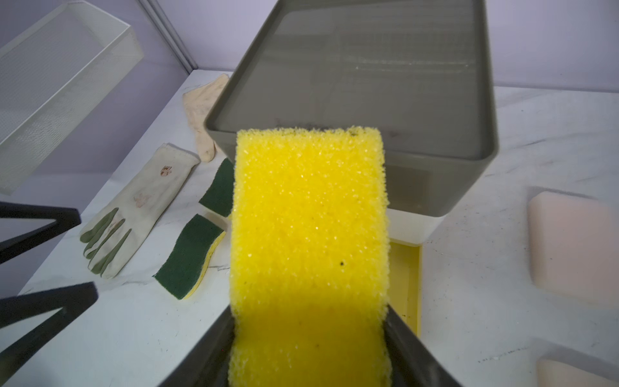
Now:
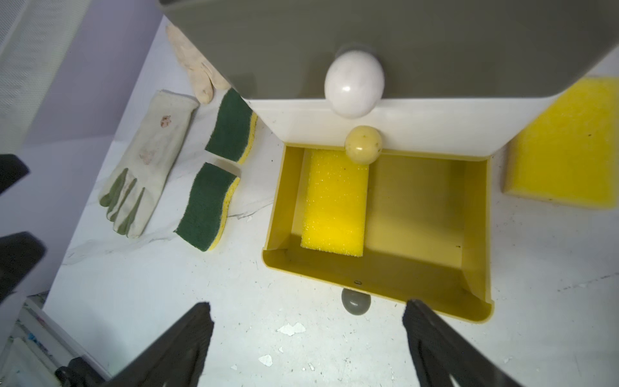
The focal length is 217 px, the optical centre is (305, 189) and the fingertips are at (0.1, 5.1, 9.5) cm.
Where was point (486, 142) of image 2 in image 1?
[416, 234]
